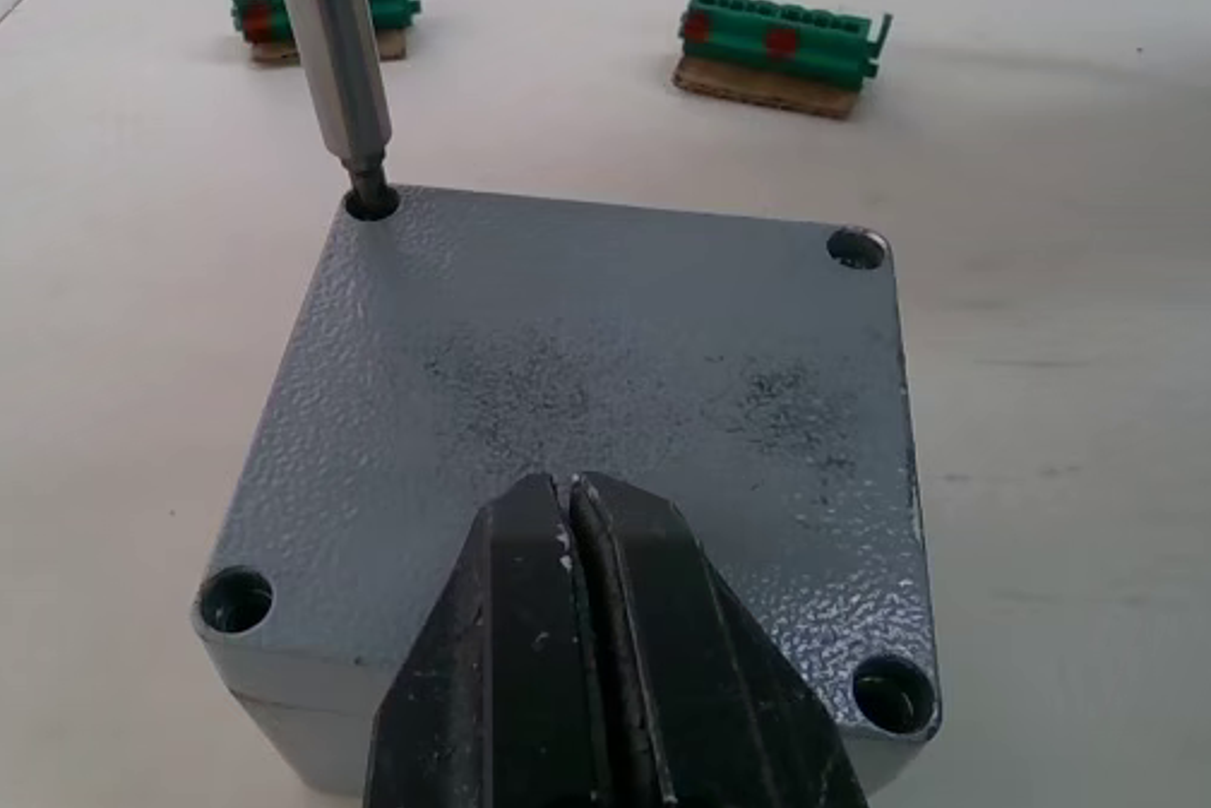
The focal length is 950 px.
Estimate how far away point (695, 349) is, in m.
0.115
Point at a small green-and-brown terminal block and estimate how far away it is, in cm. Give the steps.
Location: (774, 54)
Endpoints: (684, 40), (877, 68)
Size in pixels = √((877 - 684)² + (68 - 40)²) = 195 px
Physical size ≈ 4.6 cm
Depth = focal length · physical size / size in pixels = 950 · 4.6 / 195 = 22.4 cm
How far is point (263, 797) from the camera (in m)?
0.135
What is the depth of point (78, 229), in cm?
20.8
